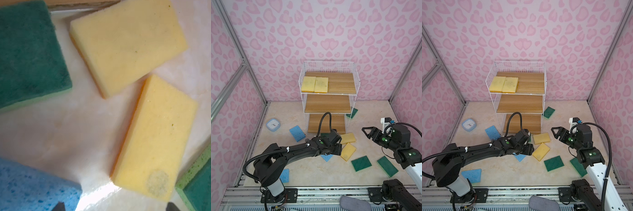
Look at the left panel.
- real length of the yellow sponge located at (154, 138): 112 mm
